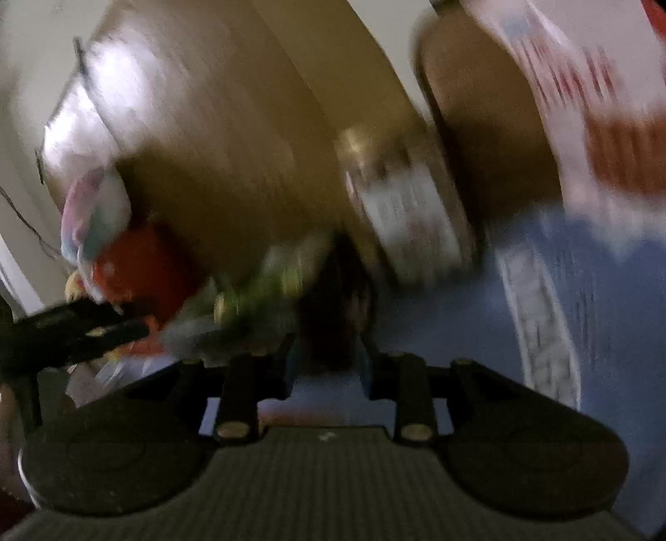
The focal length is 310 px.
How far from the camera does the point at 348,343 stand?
224 mm

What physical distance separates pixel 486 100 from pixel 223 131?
0.964ft

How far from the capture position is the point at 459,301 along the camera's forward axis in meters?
0.223

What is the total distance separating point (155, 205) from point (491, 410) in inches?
19.86

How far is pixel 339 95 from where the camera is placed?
0.286 metres

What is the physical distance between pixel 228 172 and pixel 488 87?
0.314 meters

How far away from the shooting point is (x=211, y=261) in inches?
18.38

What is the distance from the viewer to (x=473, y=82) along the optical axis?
229 mm

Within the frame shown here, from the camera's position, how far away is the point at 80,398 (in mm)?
383

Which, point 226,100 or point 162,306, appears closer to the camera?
point 226,100

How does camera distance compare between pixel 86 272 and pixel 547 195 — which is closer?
pixel 547 195

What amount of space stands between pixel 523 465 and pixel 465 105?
0.978 ft

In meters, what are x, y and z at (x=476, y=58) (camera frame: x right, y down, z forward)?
(0.140, -0.192, 0.212)

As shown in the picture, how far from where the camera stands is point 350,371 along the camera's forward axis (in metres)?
0.225

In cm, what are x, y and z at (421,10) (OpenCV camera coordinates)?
(9.4, -25.0, 21.3)

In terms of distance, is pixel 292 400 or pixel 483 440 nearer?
pixel 483 440

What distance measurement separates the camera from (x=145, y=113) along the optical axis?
13.55 inches

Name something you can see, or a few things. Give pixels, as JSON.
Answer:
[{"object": "white-and-red bag", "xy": [583, 104]}]
